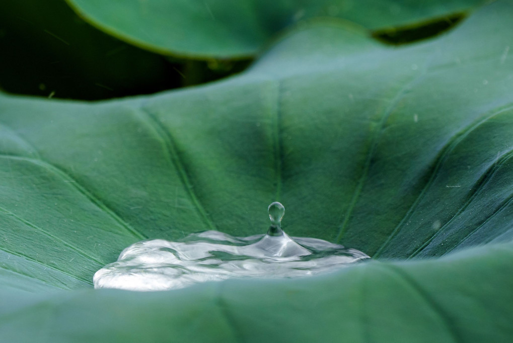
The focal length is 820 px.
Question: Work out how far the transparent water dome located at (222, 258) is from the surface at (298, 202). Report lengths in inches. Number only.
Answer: 2

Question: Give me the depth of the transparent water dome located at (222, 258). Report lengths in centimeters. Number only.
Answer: 24

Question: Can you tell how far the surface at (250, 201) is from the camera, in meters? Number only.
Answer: 0.28

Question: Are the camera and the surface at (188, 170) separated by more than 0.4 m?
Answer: no

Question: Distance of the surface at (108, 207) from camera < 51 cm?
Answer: yes

